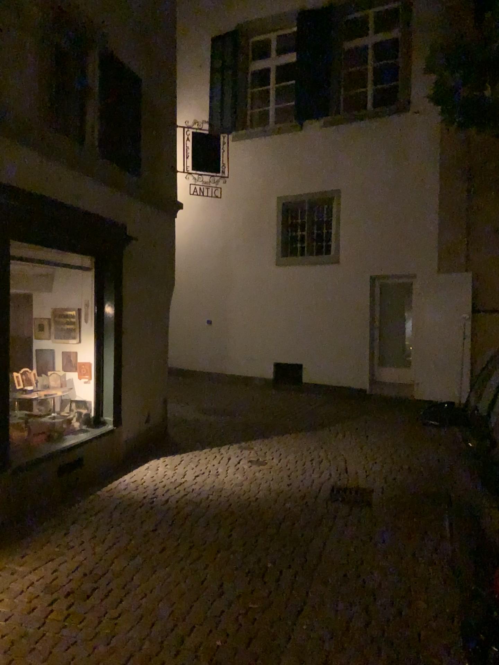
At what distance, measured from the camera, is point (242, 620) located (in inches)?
114

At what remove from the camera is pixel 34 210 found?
13.9 ft

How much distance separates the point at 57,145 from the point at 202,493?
10.2 ft

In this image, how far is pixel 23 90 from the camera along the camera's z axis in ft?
13.2

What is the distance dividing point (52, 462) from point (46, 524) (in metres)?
0.68

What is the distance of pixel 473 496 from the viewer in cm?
216

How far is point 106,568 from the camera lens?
3.37 metres

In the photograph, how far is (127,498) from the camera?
4.49 meters

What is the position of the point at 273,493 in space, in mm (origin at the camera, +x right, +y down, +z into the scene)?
(211, 1454, 4781)

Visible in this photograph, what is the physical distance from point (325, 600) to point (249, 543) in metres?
0.85

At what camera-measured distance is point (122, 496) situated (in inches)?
179

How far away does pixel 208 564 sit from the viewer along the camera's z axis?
3.52 m

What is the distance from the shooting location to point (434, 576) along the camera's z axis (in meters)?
3.40

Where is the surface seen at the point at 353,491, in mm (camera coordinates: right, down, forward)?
(940, 1484, 4957)

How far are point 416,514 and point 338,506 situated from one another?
2.03ft

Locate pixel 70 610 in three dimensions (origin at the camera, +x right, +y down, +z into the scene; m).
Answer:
(-0.94, 1.50, 2.91)
